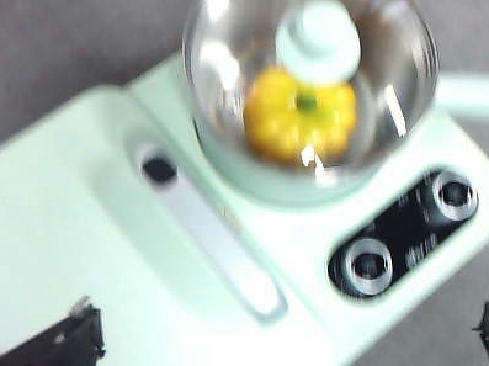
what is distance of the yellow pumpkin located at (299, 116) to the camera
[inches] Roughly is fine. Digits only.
13
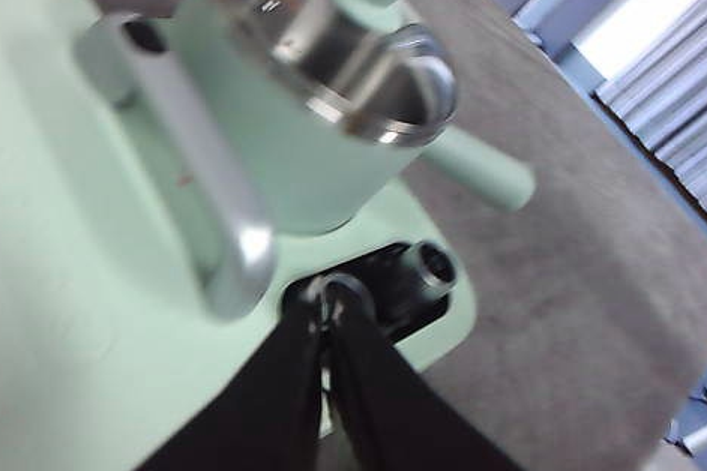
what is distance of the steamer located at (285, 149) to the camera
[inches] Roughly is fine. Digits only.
13
